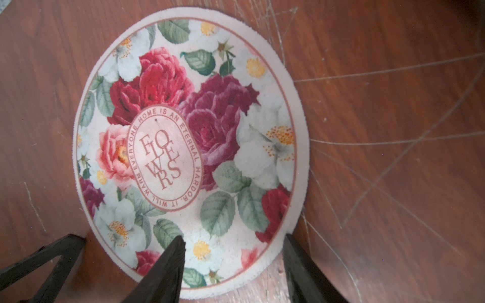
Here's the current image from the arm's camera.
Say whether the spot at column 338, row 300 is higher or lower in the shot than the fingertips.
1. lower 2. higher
1

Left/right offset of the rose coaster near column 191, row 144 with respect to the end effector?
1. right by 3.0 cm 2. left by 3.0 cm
2

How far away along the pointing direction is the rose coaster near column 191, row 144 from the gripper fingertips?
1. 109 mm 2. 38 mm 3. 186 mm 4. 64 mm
2

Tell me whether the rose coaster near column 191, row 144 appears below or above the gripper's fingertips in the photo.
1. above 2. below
1

